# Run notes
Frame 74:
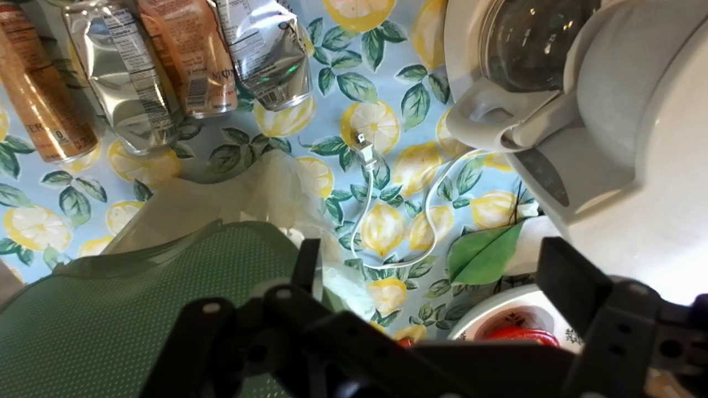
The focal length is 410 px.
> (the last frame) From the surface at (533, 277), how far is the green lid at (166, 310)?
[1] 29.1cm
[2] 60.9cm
[2] 60.9cm
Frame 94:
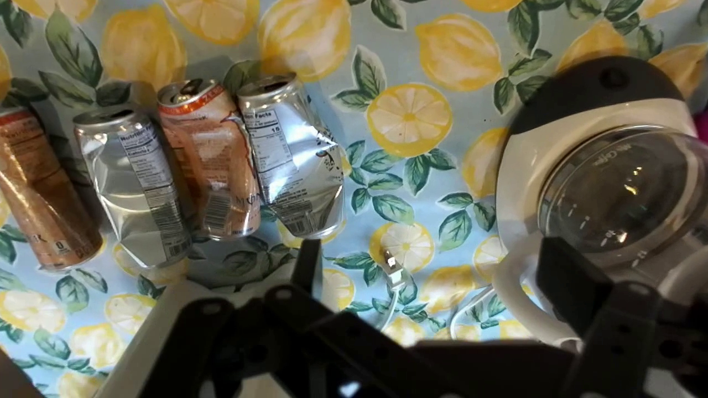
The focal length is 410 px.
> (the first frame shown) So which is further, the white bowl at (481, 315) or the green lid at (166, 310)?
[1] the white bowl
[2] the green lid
[1] the white bowl
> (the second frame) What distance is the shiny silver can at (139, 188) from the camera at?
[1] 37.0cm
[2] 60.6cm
[1] 37.0cm
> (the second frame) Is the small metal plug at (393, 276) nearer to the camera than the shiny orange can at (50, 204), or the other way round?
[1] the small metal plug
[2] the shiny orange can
[2] the shiny orange can
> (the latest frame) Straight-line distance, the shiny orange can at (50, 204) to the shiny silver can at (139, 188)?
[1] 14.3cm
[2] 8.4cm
[2] 8.4cm
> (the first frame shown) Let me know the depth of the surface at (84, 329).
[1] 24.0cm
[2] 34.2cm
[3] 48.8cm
[1] 24.0cm
